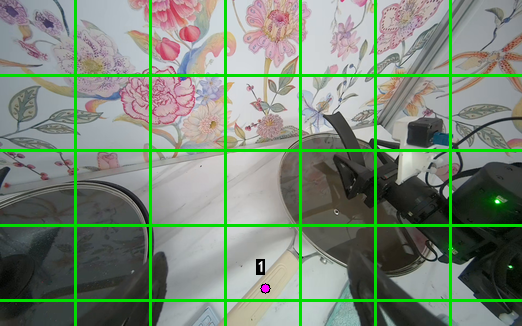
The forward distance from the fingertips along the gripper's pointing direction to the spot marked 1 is 79 mm.
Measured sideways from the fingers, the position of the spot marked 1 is 9 mm to the right.
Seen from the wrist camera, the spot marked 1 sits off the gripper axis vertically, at 160 mm down.
